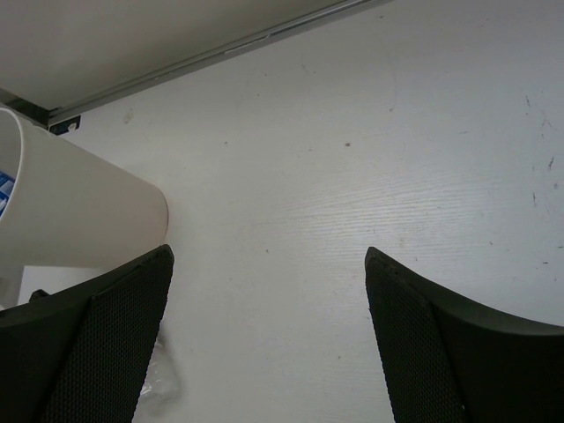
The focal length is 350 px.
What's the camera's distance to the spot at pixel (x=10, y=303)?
72.3 centimetres from the camera.
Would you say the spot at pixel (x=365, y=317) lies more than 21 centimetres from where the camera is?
yes
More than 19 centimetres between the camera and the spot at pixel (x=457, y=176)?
yes
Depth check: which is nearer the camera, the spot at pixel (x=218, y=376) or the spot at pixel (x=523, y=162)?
Going with the spot at pixel (x=523, y=162).
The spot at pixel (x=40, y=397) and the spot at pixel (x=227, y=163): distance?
About 50.7 centimetres.
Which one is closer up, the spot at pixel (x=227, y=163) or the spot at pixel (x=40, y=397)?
That's the spot at pixel (x=40, y=397).
